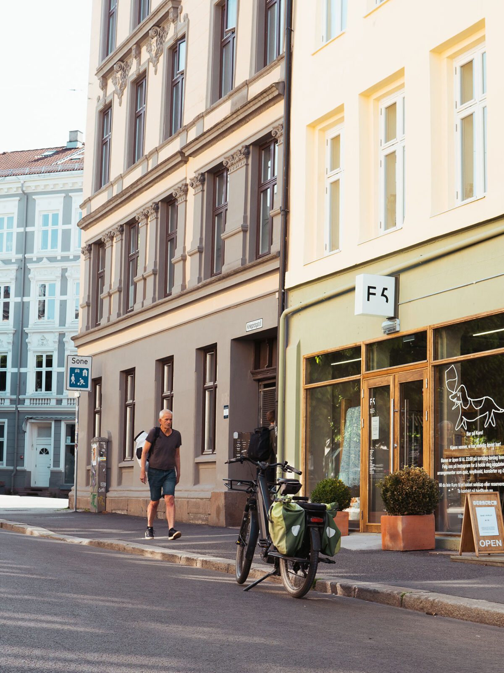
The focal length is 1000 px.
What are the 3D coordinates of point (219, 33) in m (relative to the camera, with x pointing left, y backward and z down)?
(0.72, -22.08, -6.64)

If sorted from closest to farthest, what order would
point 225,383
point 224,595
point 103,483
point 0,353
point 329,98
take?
1. point 224,595
2. point 329,98
3. point 225,383
4. point 103,483
5. point 0,353

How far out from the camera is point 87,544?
1495 centimetres

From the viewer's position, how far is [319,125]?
17.5 metres

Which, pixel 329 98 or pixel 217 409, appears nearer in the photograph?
pixel 329 98

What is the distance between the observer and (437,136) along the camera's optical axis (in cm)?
1413

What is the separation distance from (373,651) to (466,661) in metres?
0.57

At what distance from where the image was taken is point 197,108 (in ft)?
73.9

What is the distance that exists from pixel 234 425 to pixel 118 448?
23.2ft

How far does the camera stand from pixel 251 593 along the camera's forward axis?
9.09 metres

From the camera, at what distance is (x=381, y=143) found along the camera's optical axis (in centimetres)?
1568

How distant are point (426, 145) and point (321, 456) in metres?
5.48

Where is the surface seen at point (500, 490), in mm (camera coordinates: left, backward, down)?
(-3020, -12227, 1869)

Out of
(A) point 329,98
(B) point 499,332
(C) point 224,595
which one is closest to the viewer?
(C) point 224,595

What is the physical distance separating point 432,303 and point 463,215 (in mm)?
1297

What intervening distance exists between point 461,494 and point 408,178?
461 centimetres

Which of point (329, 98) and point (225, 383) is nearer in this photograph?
point (329, 98)

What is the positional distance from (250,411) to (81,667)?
14.6 m

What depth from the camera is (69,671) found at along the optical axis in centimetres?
508

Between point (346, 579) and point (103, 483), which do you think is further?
point (103, 483)

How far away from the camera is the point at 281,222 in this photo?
1795cm

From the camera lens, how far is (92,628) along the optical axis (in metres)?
6.45

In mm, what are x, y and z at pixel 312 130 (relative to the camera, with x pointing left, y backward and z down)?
(-1057, -17609, -3605)
